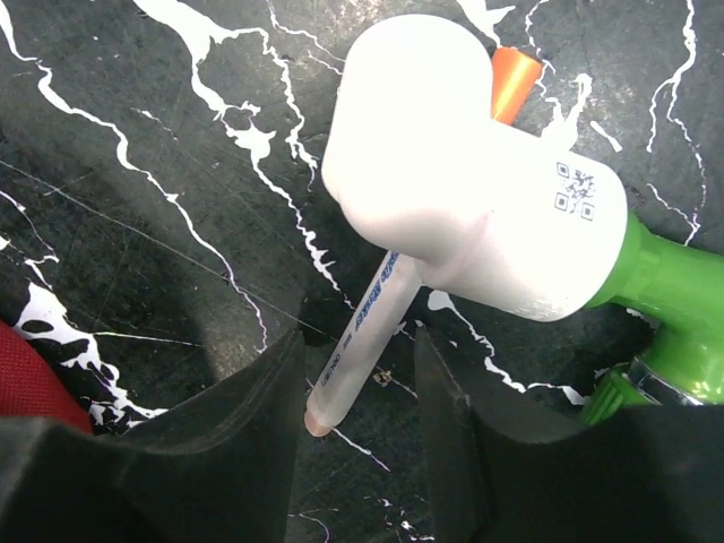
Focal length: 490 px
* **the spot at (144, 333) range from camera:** 15.4 centimeters.
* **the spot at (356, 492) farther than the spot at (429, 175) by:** 8.4 centimeters.
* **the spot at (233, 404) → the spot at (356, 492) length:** 10.7 centimeters.
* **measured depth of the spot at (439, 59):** 9.7 centimeters.
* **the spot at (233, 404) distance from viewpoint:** 8.8 centimeters.
